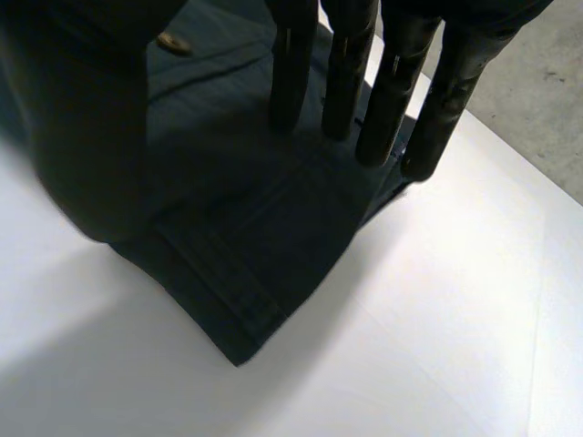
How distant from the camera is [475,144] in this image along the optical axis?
0.488m

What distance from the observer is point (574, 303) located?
1.185ft

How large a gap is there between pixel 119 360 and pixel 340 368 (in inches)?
5.06

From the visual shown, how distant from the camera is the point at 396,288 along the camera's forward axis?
0.278 metres

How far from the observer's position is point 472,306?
30.1 cm

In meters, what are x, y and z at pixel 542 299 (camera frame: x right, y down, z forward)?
(0.246, 0.082, 0.343)

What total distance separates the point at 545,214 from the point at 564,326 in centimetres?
16.4

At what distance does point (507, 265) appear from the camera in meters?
0.342

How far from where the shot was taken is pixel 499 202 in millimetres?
400

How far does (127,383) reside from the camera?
17.4 centimetres

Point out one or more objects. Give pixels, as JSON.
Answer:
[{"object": "small brass button", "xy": [174, 43]}]

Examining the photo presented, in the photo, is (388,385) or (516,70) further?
(516,70)

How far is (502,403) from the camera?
0.264 m

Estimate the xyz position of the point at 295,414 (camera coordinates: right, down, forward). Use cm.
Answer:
(0.4, 11.2, 20.0)

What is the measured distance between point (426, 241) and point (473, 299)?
6.2cm

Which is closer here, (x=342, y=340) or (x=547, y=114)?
(x=342, y=340)

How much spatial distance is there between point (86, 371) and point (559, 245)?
1.540 feet

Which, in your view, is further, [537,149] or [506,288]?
[537,149]
